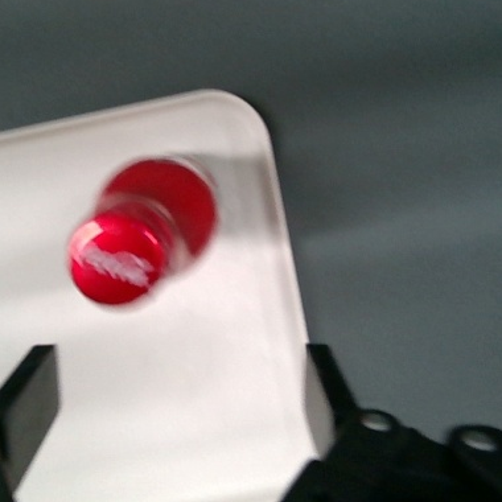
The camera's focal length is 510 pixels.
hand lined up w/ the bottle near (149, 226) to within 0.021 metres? No
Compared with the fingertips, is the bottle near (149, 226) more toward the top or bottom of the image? Top
